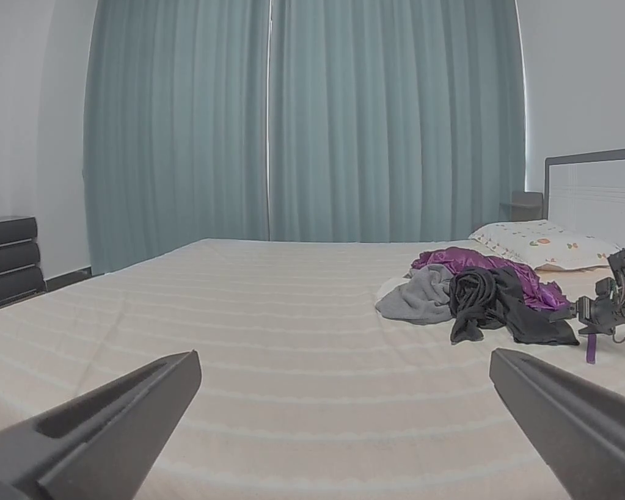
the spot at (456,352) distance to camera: 22.4in
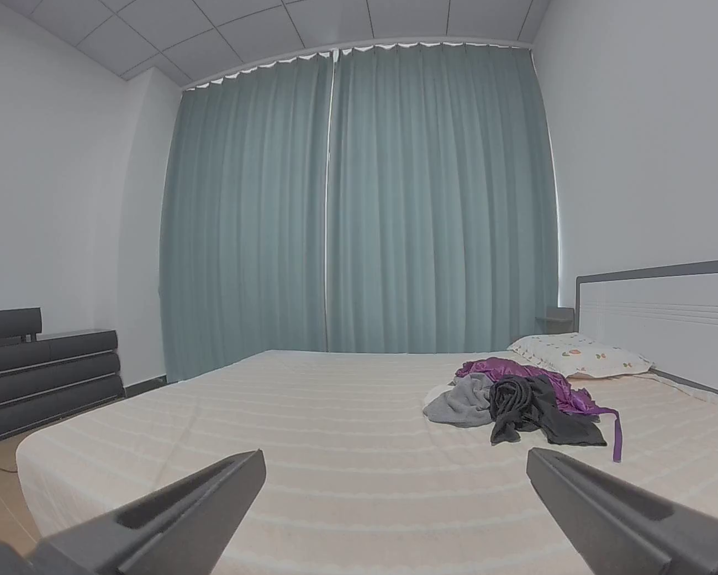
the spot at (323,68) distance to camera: 85.8in
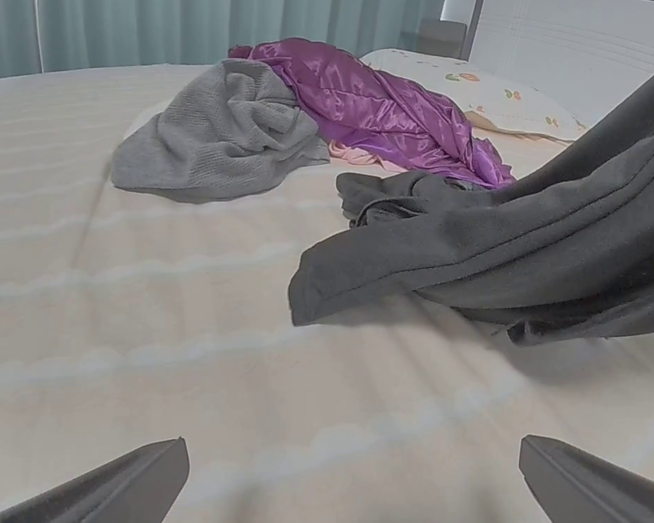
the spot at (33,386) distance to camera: 6.2in
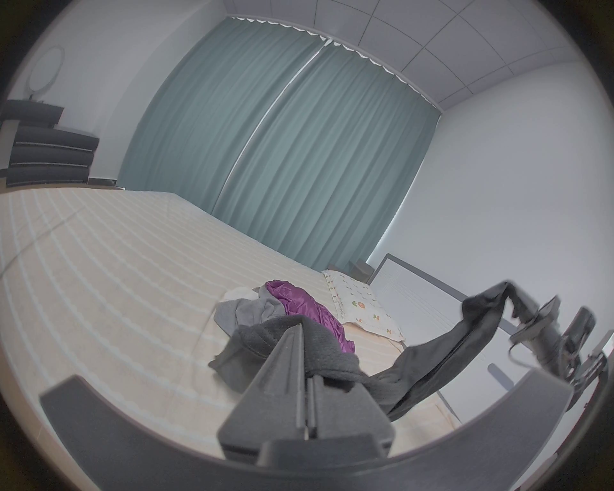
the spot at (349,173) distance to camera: 61.7in
